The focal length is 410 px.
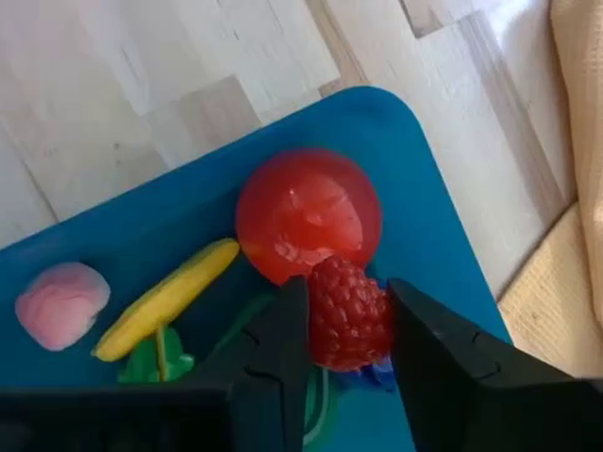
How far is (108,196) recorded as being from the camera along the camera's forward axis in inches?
6.46

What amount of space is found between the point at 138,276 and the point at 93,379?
4.3 cm

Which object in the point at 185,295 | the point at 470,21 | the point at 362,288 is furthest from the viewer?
the point at 470,21

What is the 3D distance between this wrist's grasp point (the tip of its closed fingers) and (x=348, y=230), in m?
0.037

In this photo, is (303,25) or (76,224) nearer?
(76,224)

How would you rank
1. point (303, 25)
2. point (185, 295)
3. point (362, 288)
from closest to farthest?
1. point (362, 288)
2. point (185, 295)
3. point (303, 25)

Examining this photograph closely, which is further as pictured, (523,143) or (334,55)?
(523,143)

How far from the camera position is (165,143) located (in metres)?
0.169

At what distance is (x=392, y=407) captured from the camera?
0.636 ft

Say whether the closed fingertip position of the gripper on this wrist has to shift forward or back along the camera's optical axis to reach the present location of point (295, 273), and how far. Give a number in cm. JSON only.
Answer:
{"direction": "forward", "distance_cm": 3.4}

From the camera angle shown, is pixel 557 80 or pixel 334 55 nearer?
pixel 334 55

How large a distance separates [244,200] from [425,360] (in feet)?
0.287

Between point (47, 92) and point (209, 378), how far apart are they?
0.488 ft

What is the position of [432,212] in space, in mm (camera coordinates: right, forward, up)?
(63, 193, 6)

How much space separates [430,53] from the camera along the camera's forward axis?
196mm

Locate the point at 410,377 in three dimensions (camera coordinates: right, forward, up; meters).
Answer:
(0.023, 0.087, -0.032)

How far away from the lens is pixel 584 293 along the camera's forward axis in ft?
0.727

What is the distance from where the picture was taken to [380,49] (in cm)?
19.0

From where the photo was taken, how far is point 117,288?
0.164 m

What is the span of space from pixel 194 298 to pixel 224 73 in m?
0.093

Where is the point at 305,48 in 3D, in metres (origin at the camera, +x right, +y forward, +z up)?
(0.002, 0.182, 0.079)

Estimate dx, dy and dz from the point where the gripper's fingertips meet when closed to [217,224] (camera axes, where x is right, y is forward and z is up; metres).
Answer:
(-0.049, 0.063, 0.019)

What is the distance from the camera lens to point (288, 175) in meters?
0.140

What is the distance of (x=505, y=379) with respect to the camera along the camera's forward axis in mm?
58

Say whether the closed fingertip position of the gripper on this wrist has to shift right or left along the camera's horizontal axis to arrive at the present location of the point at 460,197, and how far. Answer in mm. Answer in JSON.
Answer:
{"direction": "right", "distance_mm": 65}

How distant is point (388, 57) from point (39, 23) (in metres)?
0.144

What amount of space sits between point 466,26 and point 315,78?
85 mm
